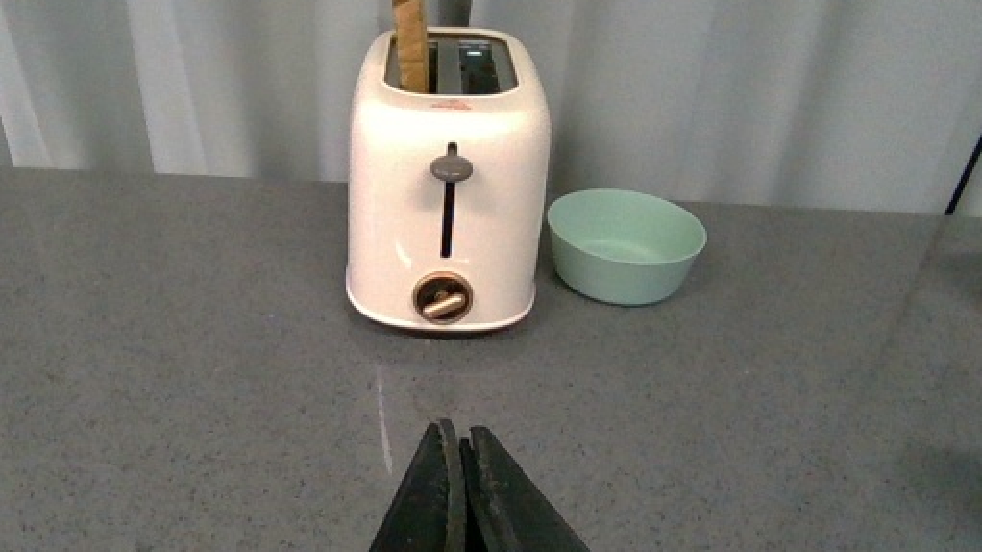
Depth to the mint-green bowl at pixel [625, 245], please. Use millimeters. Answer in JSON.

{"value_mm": 648}

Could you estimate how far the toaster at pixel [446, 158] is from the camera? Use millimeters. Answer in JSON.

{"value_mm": 445}

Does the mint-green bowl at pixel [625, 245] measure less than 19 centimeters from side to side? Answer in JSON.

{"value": true}

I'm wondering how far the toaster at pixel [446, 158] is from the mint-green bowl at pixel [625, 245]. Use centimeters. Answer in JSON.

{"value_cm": 26.6}

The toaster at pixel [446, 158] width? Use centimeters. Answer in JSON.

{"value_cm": 12.3}

